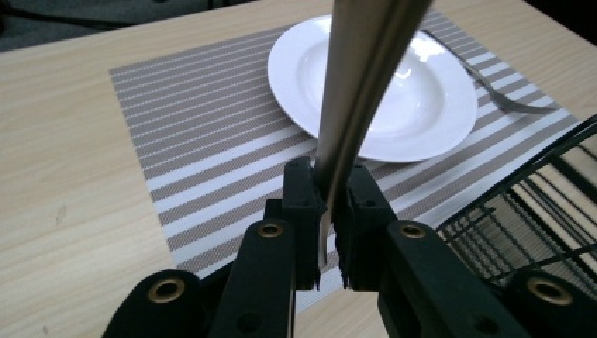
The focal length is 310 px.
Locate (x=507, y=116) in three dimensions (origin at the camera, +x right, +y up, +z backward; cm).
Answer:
(23.9, 6.1, -34.6)

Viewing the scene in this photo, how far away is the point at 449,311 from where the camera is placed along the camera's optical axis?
0.049 metres

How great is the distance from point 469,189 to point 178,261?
0.262 meters

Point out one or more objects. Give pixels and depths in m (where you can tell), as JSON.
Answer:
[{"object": "knife", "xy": [366, 78]}, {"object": "white plate", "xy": [423, 90], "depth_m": 0.333}]

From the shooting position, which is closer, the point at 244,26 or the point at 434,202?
the point at 434,202

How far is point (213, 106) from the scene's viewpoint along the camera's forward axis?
1.009ft

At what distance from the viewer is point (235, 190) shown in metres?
0.260

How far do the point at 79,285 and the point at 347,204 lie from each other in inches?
8.58

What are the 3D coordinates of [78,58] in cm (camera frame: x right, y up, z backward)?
(-23.7, 11.9, -32.6)

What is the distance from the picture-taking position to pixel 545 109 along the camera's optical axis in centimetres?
32.6

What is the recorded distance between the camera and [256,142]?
0.947 feet

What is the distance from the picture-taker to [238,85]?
0.327 m

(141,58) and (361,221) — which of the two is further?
(141,58)

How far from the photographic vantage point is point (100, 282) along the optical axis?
21.1 cm

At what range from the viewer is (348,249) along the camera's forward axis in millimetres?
83

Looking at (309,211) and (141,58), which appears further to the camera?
(141,58)

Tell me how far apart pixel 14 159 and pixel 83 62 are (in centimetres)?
12.7

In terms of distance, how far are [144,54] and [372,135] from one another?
266 millimetres
